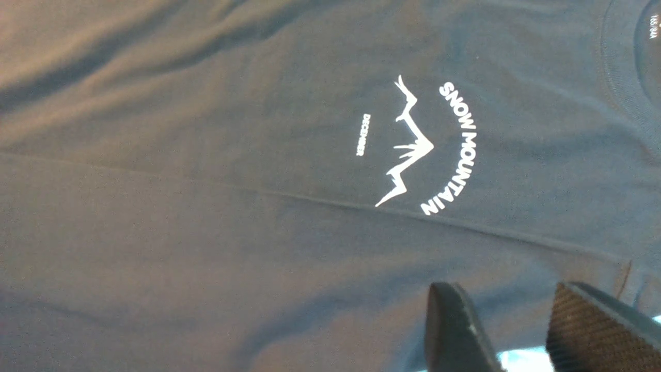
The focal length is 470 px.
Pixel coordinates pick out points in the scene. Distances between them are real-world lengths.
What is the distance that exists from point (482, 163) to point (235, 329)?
0.587 feet

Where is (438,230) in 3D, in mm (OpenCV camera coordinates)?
(59, 22, 282)

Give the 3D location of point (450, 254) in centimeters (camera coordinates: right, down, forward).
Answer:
(6.6, 3.5, 27.8)

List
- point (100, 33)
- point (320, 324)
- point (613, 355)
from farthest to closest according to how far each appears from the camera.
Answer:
point (100, 33) > point (320, 324) > point (613, 355)

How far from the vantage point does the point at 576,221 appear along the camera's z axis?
28.3 cm

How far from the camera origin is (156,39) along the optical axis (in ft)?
1.03

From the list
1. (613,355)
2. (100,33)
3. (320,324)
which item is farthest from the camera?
(100,33)

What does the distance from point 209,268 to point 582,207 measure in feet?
0.74

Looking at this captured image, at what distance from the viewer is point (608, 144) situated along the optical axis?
29.4 centimetres

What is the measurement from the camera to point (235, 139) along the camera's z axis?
0.30 meters

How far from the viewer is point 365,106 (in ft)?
0.99

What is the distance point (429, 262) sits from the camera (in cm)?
27.8

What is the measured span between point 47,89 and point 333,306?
23.2 centimetres

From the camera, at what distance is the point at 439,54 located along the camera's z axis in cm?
31.1

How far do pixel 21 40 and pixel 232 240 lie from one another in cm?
20.3

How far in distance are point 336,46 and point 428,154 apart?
0.10 metres

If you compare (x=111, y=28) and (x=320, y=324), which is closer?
(x=320, y=324)

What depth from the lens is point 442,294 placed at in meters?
0.10

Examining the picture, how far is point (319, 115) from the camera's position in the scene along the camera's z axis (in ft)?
0.99

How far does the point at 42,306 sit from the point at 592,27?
1.270 ft

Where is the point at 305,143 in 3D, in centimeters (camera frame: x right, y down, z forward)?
(-2.1, -3.3, 29.6)

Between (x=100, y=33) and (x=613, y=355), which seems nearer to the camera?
(x=613, y=355)
